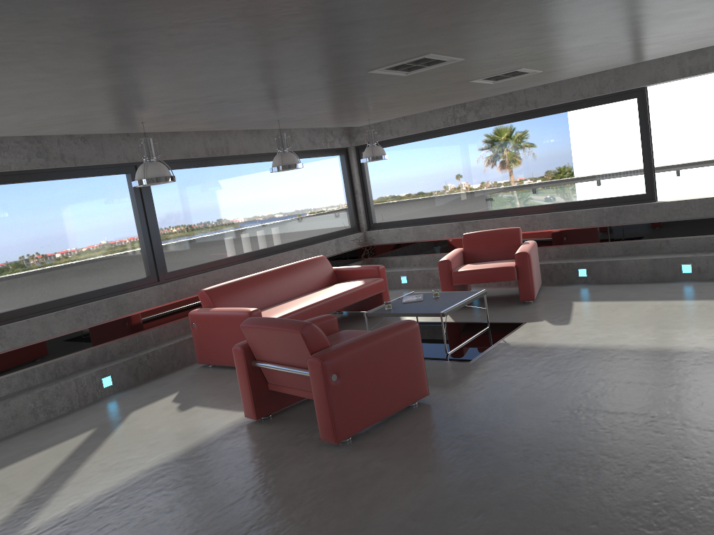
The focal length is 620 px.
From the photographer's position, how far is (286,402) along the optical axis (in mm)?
5207

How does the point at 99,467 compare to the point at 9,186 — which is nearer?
the point at 99,467

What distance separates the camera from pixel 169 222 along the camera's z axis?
25.7ft

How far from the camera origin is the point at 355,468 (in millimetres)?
3971

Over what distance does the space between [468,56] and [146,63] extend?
253cm

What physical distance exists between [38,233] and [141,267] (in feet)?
4.17

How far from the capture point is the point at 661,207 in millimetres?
8017

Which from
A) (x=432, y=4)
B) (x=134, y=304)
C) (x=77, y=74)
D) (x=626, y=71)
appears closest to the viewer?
(x=432, y=4)

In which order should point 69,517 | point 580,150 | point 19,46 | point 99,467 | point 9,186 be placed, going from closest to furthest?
point 19,46 < point 69,517 < point 99,467 < point 9,186 < point 580,150

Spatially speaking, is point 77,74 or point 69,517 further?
point 69,517

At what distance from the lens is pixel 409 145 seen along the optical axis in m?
10.2

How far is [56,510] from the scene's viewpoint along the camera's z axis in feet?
13.3

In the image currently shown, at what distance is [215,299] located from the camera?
7122 mm

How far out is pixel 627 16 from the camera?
168 inches

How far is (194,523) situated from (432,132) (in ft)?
24.8

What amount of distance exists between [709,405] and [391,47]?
3164 mm

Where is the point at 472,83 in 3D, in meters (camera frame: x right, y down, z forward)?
(1.20, -1.92, 6.43)

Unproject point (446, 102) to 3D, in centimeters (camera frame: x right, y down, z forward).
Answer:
(114, -210, 786)

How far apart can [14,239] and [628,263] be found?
722cm

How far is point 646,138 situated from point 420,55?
4.87 m

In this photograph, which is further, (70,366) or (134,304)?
(134,304)

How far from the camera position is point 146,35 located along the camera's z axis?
2.97 m

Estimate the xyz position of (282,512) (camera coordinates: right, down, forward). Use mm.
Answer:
(-428, 1411, 3561)
